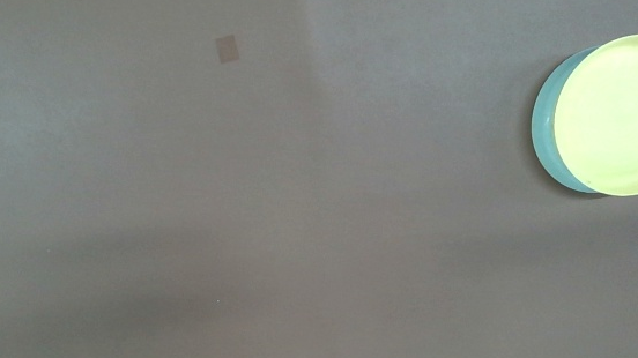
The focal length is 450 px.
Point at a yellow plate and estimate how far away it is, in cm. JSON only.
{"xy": [601, 105], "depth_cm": 53.9}
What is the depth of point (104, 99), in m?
0.545
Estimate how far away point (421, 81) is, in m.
0.542
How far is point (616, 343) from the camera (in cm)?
60.6
